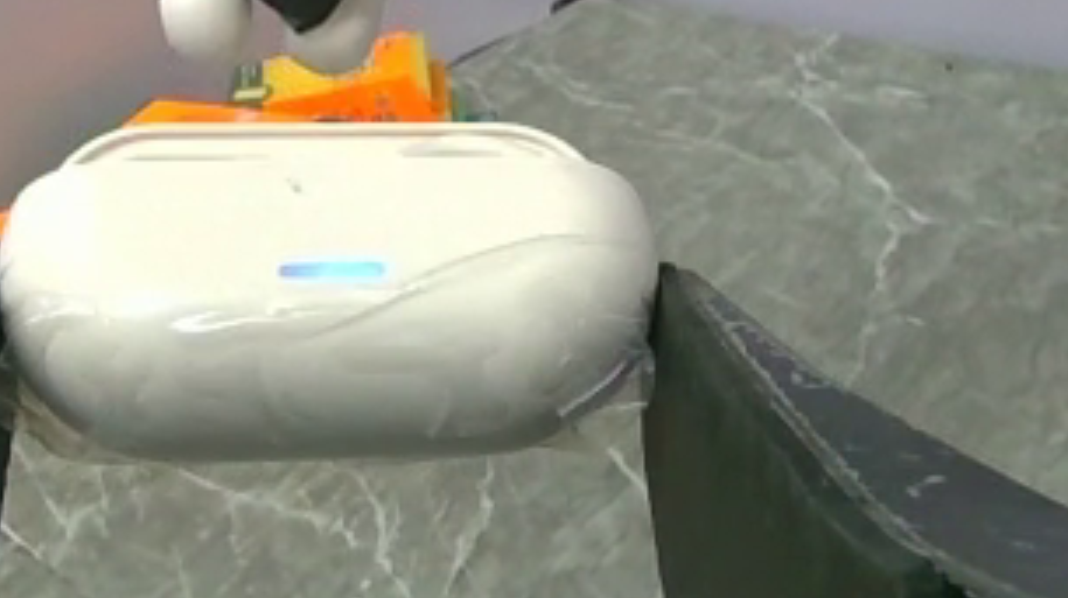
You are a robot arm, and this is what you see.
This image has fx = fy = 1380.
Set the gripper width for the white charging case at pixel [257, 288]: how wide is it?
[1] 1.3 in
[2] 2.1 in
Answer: 1
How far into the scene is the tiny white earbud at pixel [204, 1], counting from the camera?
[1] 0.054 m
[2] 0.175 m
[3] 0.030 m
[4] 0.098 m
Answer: 2
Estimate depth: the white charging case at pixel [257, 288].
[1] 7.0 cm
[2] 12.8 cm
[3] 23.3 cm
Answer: 2
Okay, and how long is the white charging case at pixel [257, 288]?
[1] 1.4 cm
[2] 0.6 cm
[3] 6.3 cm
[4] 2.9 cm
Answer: 3
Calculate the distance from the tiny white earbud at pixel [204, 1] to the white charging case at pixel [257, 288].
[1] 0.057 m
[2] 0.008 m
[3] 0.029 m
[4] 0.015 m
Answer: 1
